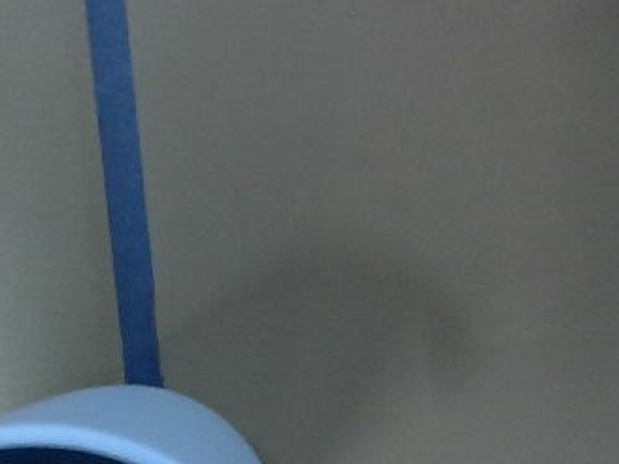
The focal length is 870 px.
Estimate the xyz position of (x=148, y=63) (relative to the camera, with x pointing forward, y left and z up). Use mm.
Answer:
(218, 40, 42)

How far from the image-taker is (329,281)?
0.218 m

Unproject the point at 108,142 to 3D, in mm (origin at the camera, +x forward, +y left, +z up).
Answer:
(218, 50, 22)

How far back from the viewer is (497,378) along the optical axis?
0.219m

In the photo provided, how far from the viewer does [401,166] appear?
21.9 centimetres

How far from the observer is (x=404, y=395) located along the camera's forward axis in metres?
0.218

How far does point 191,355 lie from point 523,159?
9.4cm

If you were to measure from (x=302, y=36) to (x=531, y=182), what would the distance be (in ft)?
0.216

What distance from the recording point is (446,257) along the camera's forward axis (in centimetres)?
21.9

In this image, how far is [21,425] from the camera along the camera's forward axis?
0.373 feet

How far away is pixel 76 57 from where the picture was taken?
218 mm

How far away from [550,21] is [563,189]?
1.58 inches

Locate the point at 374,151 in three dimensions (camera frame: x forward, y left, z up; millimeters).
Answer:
(219, -16, 19)

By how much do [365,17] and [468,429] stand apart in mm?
104

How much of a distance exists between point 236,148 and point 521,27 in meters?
0.074

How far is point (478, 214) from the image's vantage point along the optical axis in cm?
21.9

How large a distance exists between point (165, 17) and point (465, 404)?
12.1 cm

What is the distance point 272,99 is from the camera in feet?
0.718
